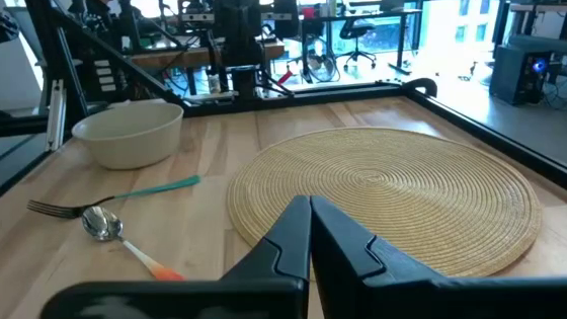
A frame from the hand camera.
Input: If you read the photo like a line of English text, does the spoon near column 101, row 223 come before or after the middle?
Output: Before.
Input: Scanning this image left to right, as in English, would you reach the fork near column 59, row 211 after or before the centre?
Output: Before.
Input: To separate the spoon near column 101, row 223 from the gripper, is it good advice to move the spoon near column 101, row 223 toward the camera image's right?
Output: No.
